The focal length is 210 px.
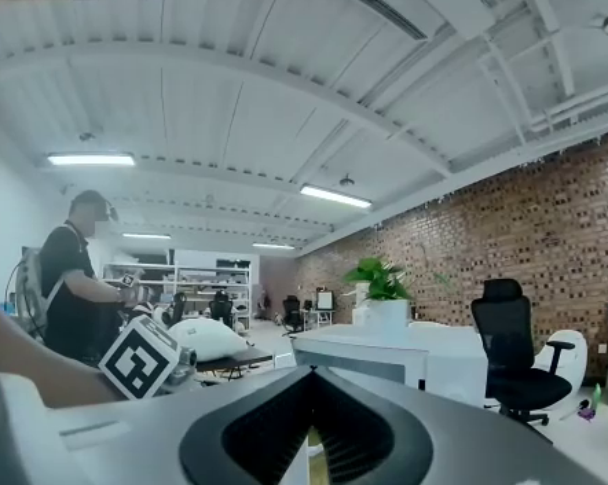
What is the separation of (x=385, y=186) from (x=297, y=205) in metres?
1.733

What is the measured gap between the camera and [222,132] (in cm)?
235.4

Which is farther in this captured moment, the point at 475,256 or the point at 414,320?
the point at 414,320

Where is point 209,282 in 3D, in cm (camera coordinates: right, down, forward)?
(-231.1, 92.8, 478.7)

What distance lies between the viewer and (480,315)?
118.5 cm

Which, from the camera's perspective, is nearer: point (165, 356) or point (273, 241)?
point (165, 356)

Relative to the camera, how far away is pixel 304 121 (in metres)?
2.243

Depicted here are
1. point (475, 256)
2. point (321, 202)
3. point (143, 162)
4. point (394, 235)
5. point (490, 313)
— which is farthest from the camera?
point (321, 202)

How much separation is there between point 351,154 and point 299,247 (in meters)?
2.974

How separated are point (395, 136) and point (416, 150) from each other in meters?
0.414

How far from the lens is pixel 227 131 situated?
2341 mm

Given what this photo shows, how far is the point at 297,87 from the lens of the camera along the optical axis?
1652mm

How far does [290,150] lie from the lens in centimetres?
272.8

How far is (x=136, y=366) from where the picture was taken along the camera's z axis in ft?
0.481

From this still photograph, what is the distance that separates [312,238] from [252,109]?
3.484 meters

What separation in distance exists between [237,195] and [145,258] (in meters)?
3.223

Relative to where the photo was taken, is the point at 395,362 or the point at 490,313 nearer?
the point at 395,362

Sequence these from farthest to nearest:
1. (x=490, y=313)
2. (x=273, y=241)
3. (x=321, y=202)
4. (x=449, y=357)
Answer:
(x=273, y=241) > (x=321, y=202) > (x=490, y=313) > (x=449, y=357)

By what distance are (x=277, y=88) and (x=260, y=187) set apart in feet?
5.904

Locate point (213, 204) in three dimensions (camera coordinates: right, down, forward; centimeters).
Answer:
(-186.5, -82.6, 418.5)

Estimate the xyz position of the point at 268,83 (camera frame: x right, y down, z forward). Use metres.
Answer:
(-0.310, -1.374, 1.590)

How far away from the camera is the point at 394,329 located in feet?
1.382

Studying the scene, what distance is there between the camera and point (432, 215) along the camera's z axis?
285.2 cm
